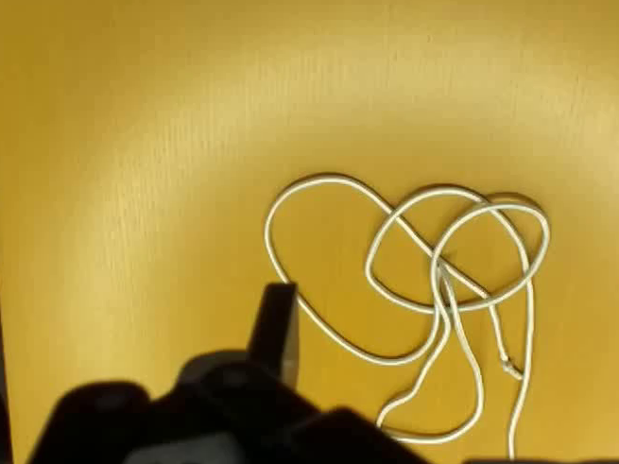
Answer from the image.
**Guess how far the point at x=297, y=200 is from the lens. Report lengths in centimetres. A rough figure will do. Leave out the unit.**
63

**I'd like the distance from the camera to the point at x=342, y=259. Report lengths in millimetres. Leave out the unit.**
651

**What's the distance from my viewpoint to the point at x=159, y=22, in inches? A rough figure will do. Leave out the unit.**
22

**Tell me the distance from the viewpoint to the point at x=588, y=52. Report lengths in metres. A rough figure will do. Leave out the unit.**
0.52

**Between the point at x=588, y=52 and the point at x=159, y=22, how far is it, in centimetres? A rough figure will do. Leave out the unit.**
34

